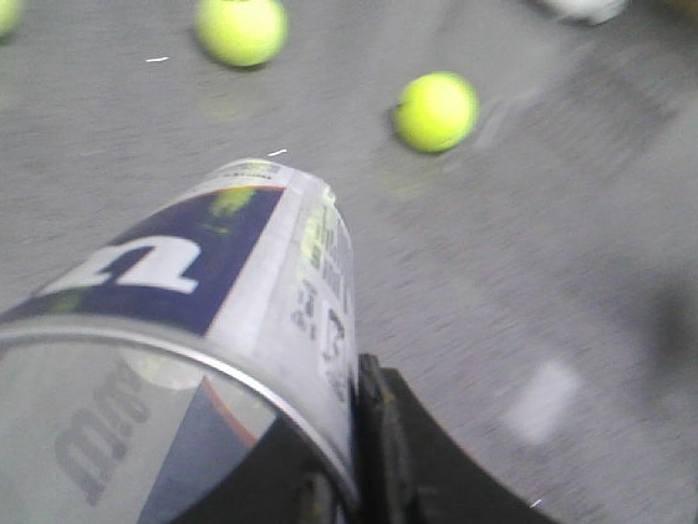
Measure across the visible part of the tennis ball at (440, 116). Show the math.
Real size ≈ 7.0 cm
Opposite edges: (409, 84), (463, 139)
Apparent size = √((463 - 409)² + (139 - 84)²) = 77 px
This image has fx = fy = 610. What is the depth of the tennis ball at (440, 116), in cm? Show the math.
Depth = focal length × real size / apparent size = 610 × 7.0 / 77 = 55.5 cm
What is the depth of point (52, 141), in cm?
40.0
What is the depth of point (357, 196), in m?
0.47
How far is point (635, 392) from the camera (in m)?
0.44
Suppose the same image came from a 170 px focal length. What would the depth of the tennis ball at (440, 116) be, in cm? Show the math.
Depth = focal length × real size / apparent size = 170 × 7.0 / 77 = 15.5 cm
